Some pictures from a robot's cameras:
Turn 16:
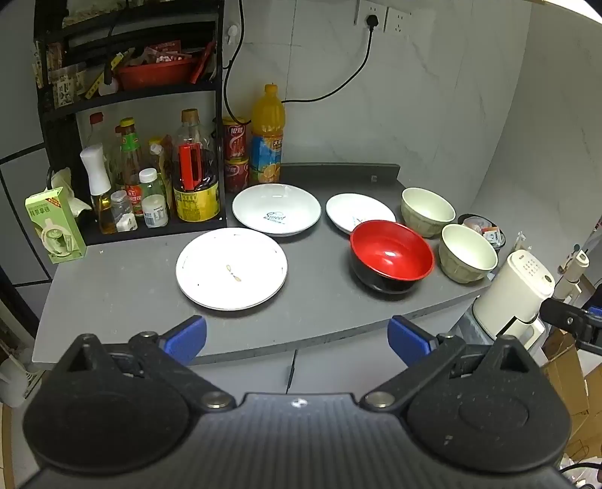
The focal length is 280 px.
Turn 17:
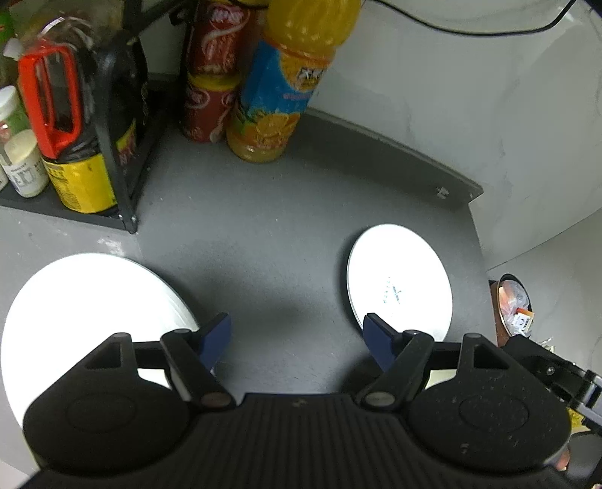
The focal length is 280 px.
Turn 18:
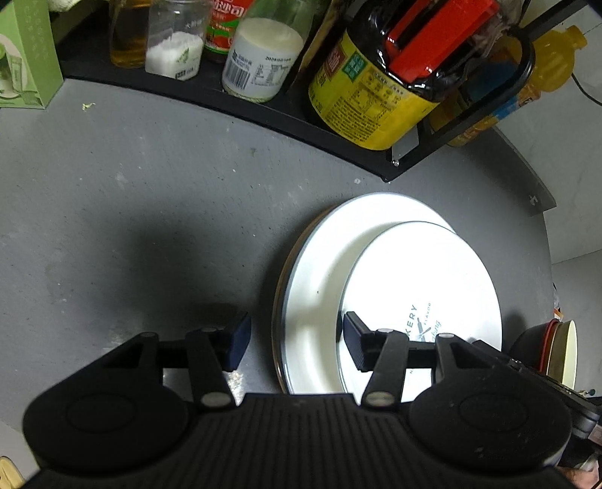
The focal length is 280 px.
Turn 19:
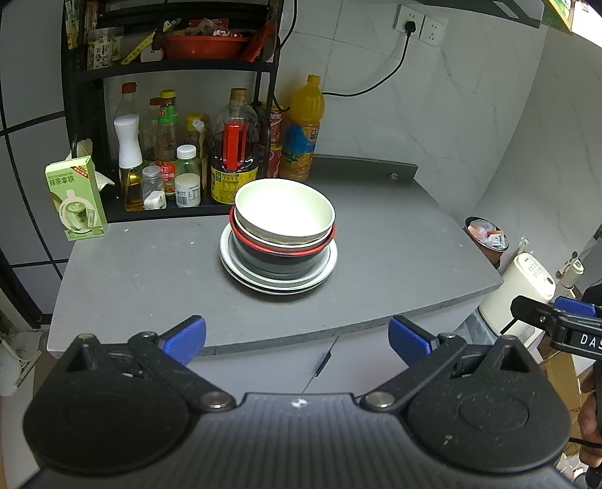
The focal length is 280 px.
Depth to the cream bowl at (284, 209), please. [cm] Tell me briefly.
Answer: Looks like 46.1 cm.
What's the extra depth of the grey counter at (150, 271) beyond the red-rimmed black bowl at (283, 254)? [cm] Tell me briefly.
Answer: Just about 5.9 cm.
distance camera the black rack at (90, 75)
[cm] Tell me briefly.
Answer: Around 32.3 cm.
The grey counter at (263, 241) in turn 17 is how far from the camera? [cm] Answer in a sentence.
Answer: The grey counter at (263, 241) in turn 17 sits about 31.5 cm away.
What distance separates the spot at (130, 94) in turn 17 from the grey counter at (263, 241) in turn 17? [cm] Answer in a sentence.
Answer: It's about 21.2 cm.
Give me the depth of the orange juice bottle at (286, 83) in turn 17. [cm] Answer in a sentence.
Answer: Its depth is about 23.7 cm.
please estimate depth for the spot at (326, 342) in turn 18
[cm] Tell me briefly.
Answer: 15.5 cm or so.
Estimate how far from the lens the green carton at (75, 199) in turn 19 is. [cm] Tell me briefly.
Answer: 39.6 cm from the camera.
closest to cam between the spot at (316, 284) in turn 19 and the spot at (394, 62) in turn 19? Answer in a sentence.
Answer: The spot at (316, 284) in turn 19 is the nearer one.
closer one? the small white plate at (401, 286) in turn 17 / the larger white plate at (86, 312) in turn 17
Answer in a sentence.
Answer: It looks like the larger white plate is nearer.
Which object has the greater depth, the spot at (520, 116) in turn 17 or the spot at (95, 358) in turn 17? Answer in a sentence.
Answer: It's the spot at (520, 116) in turn 17.
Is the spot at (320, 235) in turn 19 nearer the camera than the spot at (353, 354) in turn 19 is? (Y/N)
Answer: Y
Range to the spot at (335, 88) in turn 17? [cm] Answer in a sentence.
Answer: The camera is 33.7 cm from the spot at (335, 88) in turn 17.
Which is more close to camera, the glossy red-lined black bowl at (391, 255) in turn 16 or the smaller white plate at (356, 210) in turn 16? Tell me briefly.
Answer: Looks like the glossy red-lined black bowl.
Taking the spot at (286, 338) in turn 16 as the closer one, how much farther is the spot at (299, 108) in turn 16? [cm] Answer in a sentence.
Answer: It's 24.7 cm deeper.
